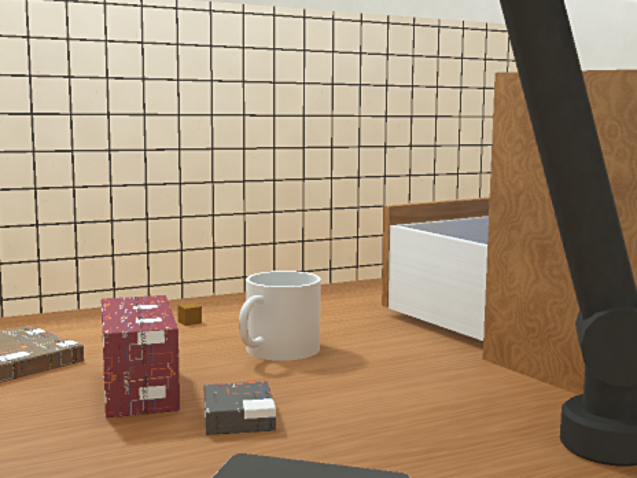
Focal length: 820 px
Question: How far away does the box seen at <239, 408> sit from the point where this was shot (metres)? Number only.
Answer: 0.733

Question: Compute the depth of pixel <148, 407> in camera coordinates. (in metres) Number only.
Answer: 0.777

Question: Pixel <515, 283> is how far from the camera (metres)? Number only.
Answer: 0.887

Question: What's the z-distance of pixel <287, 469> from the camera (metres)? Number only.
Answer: 0.644

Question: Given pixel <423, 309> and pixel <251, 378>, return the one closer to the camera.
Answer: pixel <251, 378>

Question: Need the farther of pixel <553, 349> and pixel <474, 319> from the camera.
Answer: pixel <474, 319>

